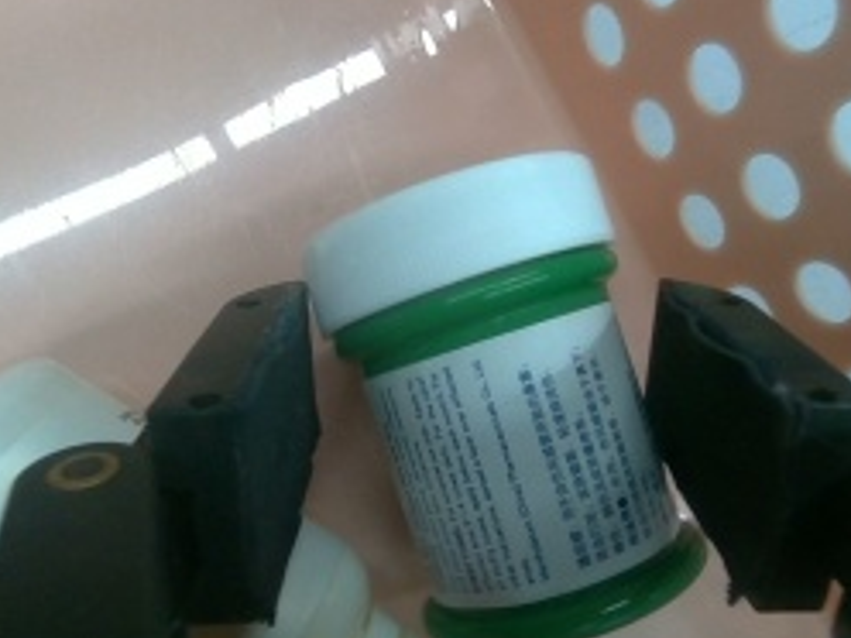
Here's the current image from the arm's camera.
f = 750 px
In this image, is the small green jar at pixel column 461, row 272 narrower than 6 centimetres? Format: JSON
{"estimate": true}

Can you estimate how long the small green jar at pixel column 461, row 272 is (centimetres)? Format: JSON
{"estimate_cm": 5.6}

